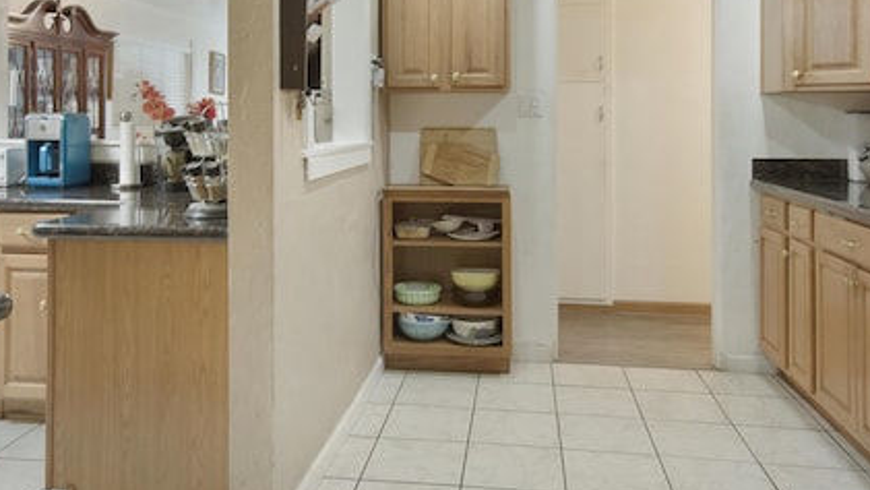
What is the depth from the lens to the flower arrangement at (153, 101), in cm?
284.2
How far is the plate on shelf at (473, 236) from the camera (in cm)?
369.5
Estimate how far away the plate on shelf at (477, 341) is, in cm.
361.9
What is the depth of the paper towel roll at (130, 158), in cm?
329.9
